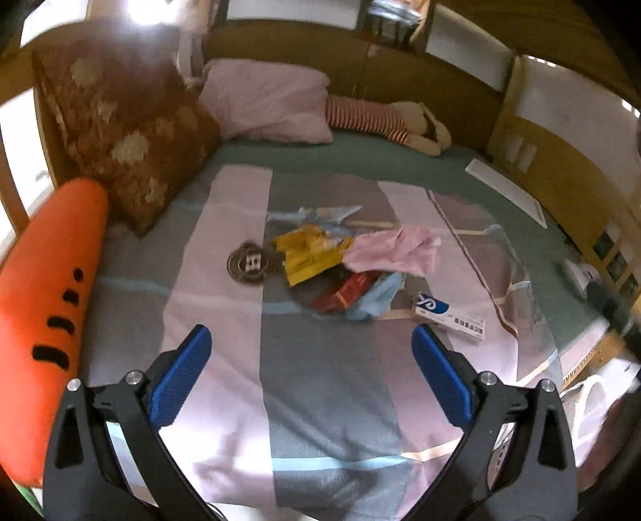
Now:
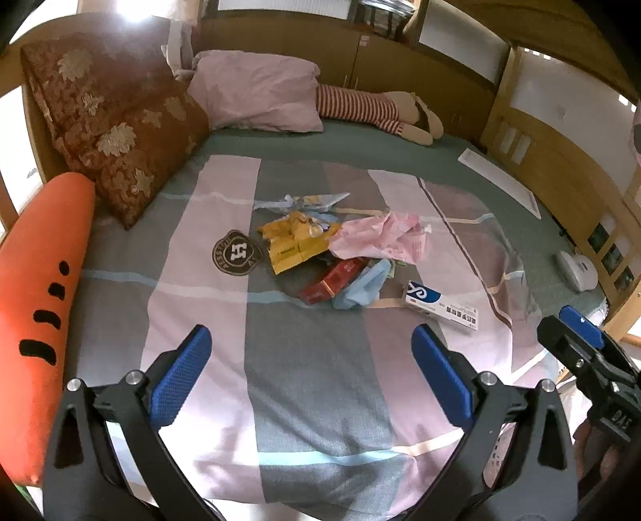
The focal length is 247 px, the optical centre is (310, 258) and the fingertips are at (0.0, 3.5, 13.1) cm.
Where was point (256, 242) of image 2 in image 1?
[270, 253]
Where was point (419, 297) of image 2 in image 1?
[428, 308]
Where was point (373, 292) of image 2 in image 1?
[385, 304]
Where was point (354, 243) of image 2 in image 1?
[367, 256]
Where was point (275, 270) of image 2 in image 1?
[290, 282]
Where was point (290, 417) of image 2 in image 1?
[303, 424]
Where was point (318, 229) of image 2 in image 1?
[332, 242]
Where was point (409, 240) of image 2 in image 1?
[420, 253]
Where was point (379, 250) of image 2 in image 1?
[392, 263]
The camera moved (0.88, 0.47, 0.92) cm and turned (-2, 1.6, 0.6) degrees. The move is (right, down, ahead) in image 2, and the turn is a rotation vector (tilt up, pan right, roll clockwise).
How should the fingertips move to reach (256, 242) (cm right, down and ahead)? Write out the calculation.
Same point in image 1: (270, 253)
Lens distortion: small
Corrected for the turn = (270, 253) rotated by (2, -1.6, -0.6) degrees = (263, 245)
Disparity in x = 263 - 256 = 7 px, too small to triangulate
Depth ≈ 37.0 cm
Right of the camera ≈ -8.3 cm
Down from the camera ≈ -2.5 cm
From the fingertips = (right, down, depth) - fingertips = (-8.3, -2.5, 37.0) - (0.0, 3.5, 13.1) = (-8.3, -6.0, 23.9) cm
Would the fingertips close on that exact spot? no
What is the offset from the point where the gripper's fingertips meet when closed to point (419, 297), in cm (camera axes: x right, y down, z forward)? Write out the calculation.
Same point in image 1: (428, 308)
Lens distortion: too large to triangulate
Depth ≈ 32.3 cm
Right of the camera ≈ 15.4 cm
Down from the camera ≈ 5.5 cm
From the fingertips = (right, down, depth) - fingertips = (15.4, 5.5, 32.3) - (0.0, 3.5, 13.1) = (15.4, 2.0, 19.2) cm
Would the fingertips close on that exact spot? no
